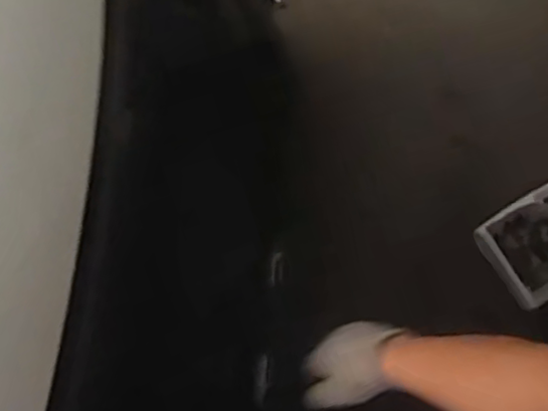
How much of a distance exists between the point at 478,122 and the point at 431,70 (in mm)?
195

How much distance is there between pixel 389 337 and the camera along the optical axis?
695mm

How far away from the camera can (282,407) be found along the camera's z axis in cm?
113.1

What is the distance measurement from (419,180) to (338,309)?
0.424 m

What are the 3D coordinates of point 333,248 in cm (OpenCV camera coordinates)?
(16.9, 12.2, 184.7)

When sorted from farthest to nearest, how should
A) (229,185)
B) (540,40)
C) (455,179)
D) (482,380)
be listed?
1. (455,179)
2. (540,40)
3. (229,185)
4. (482,380)

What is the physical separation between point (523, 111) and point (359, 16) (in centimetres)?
54.5

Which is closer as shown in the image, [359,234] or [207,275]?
[207,275]

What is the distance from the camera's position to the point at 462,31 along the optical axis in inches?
65.69

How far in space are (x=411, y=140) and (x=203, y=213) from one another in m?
0.802

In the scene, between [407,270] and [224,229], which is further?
[407,270]

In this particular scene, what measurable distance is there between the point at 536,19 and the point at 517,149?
332 mm

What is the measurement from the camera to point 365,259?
71.82 inches

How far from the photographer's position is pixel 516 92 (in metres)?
1.595

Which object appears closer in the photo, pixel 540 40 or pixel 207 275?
pixel 207 275

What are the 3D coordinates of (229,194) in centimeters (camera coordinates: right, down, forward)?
(-7.9, -2.1, 121.3)

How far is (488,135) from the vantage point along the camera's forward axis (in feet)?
5.447

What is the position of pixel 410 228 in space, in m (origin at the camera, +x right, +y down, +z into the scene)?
(0.380, 0.065, 1.786)

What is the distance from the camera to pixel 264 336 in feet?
3.988

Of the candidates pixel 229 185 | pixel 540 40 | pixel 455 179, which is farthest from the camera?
pixel 455 179

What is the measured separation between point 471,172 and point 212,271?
82.3cm

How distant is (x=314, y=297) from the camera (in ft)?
6.014

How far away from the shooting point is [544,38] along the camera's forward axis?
1.511 m
